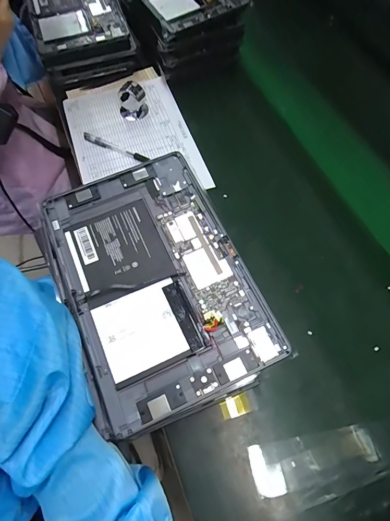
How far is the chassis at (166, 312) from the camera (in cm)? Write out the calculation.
Endpoints: (97, 181), (204, 406)
True span ≈ 25.0 cm
Span in the image = sqrt((204 - 97)^2 + (406 - 181)^2) = 249 px
Focal length ≈ 320 px
Distance from the camera = focal length * true span / span in the image = 320 * 25.0 / 249 = 32.1 cm
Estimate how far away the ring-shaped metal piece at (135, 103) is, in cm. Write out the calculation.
Endpoints: (131, 80), (131, 121)
True span ≈ 7.6 cm
Span in the image = 121 - 80 = 41 px
Distance from the camera = focal length * true span / span in the image = 320 * 7.6 / 41 = 59.3 cm
